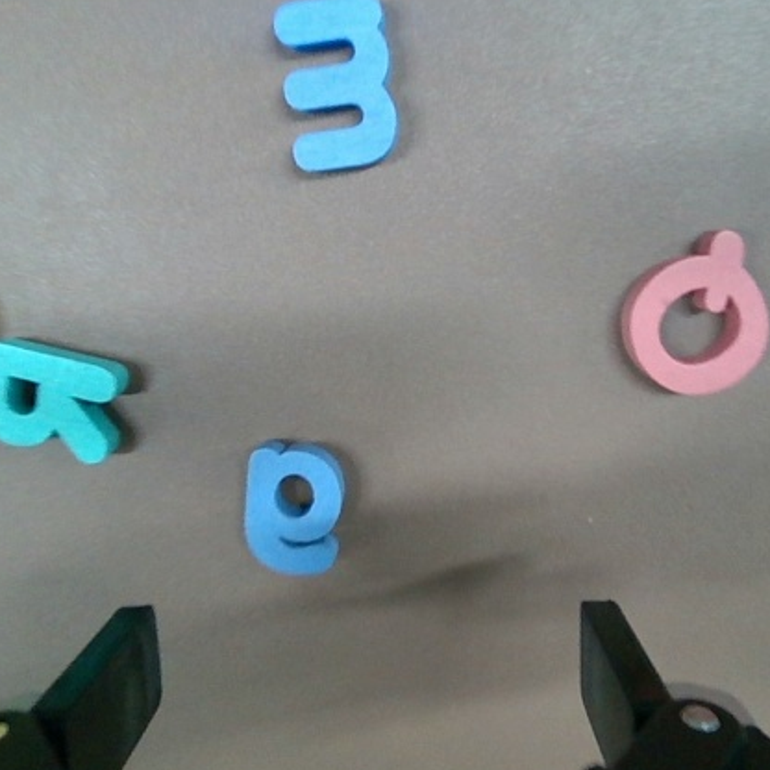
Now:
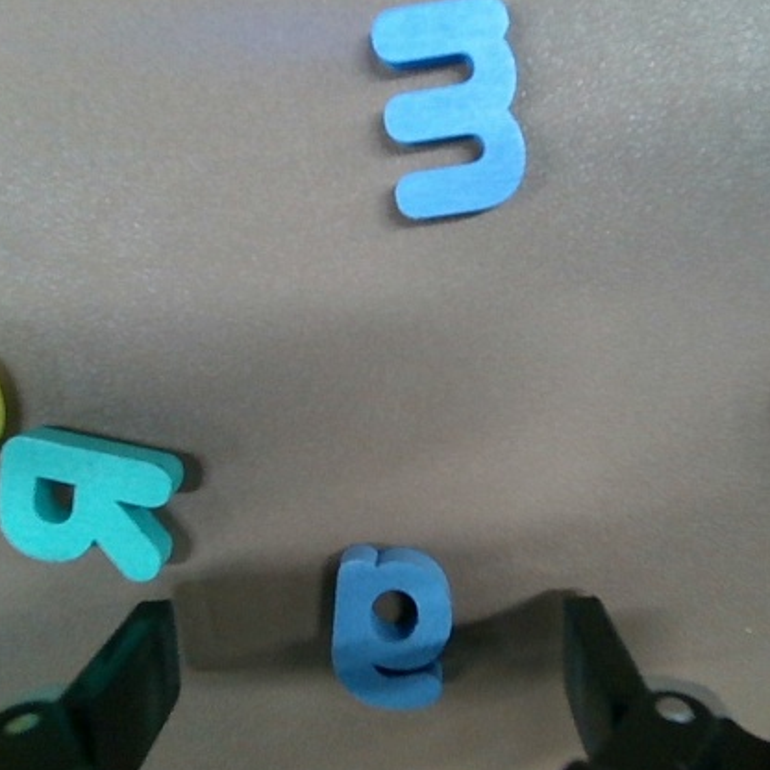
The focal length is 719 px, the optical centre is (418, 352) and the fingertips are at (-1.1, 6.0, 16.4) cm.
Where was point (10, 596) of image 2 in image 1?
out of view
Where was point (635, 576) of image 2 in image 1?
[496, 472]
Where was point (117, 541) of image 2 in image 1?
[72, 430]
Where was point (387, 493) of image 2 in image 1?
[294, 396]
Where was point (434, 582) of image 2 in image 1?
[326, 470]
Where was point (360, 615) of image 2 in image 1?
[267, 495]
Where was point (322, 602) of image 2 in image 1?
[240, 486]
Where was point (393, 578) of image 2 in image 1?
[293, 465]
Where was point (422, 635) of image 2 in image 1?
[317, 514]
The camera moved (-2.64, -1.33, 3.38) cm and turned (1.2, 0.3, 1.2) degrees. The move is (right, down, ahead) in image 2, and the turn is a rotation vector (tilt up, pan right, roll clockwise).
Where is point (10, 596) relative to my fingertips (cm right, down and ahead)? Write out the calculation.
Same point in image 1: out of view, so can't triangulate
Depth ≈ 15.6 cm
Right of the camera ≈ -9.0 cm
Down from the camera ≈ 5.4 cm
From the fingertips = (right, down, depth) - fingertips = (-9.0, 5.4, 15.6) - (-1.1, 6.0, 16.4) = (-7.9, -0.6, -0.8) cm
Between the fingers? no
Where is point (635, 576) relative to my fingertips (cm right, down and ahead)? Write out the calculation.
Same point in image 1: (496, 472)
Lens distortion: small
Corrected for the turn = (496, 472) rotated by (-1.2, -0.3, -1.2) degrees = (495, 486)
Parallax in x = 495 - 635 = -140 px
Pixels from centre = 495 - 418 = 77 px
Depth = (focal length * move right - pixels from centre * move ahead) / parallax = (719 * (-2.64) - 77 * 3.38) / (-140) = (-1898.16 - 260.26) / (-140) = -2158.42 / (-140) = 15.4 cm
Right of the camera = (x - centre x) * depth / focal length = (635 - 418) * 15.4 / 719 = 4.6 cm
Down from the camera = (y - centre y) * depth / focal length = (576 - 352) * 15.4 / 719 = 4.8 cm
From the fingertips = (right, down, depth) - fingertips = (4.6, 4.8, 15.4) - (-1.1, 6.0, 16.4) = (5.7, -1.2, -1.0) cm
Between the fingers? no
